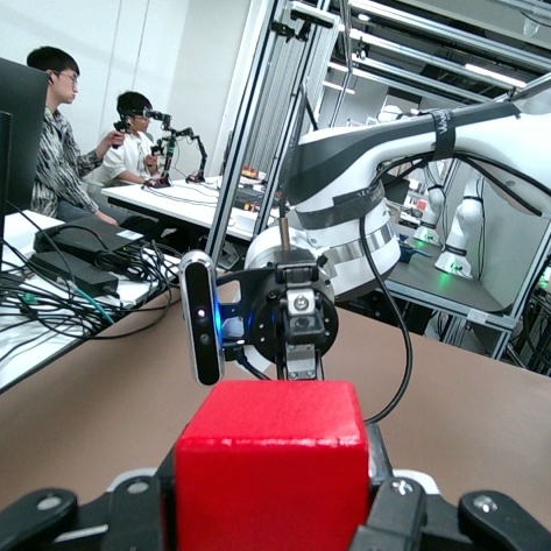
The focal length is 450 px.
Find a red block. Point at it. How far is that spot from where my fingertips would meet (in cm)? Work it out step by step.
Where the fingertips would meet: at (281, 447), depth ~ 16.4 cm
Red block: at (272, 454), depth ~ 11.4 cm
Ahead = object depth - fingertip depth = 11.4 - 16.4 = -5.0 cm
Right of the fingertips ~ 0.1 cm
Down from the fingertips ~ -1.7 cm
Straight-line distance = sqrt(ahead**2 + right**2 + down**2) = sqrt((-5.0)**2 + 0.1**2 + (-1.7)**2) = 5.3 cm
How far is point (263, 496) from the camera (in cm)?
11.4
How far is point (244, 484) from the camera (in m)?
0.114
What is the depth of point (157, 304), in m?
1.033
